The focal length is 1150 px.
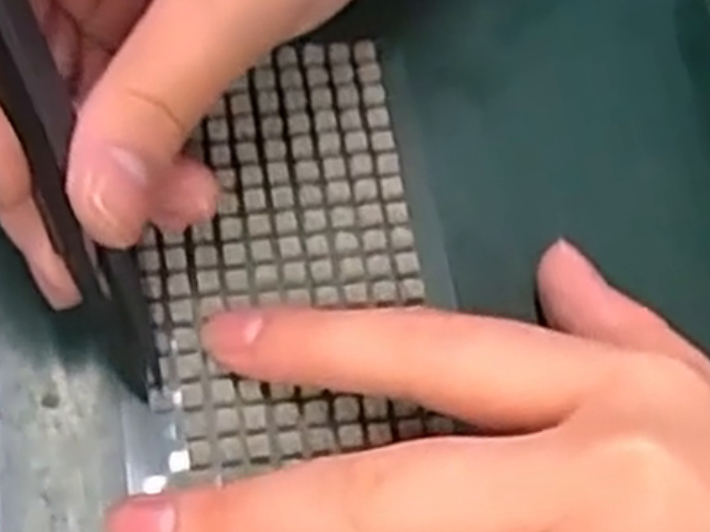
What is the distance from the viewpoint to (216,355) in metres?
0.22

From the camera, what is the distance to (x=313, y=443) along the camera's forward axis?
22.2cm

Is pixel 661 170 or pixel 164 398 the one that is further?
pixel 661 170

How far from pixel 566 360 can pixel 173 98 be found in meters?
0.08

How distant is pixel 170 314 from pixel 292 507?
0.170 feet

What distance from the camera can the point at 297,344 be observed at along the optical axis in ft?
0.70

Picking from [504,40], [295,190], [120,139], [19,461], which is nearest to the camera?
[120,139]

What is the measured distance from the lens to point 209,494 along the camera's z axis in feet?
0.67

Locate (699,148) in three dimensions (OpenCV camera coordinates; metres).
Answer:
(0.078, -0.027, 0.271)

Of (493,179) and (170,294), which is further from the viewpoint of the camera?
(493,179)

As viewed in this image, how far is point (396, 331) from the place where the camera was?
0.681 ft

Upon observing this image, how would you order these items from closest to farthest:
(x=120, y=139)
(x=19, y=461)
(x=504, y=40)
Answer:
(x=120, y=139), (x=19, y=461), (x=504, y=40)

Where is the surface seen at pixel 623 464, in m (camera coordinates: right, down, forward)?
(0.039, 0.029, 0.174)

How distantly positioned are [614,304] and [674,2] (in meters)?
0.10

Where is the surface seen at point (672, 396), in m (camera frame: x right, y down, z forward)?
(0.049, 0.020, 0.185)

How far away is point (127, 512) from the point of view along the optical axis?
20.6 centimetres

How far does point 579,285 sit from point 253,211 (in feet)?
0.22

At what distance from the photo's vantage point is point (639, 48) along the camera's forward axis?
0.28m

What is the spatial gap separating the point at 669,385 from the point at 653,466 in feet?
0.06

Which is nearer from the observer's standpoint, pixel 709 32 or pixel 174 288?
pixel 174 288

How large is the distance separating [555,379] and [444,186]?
0.237ft

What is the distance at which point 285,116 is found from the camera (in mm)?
252

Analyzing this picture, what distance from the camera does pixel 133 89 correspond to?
19.5 centimetres
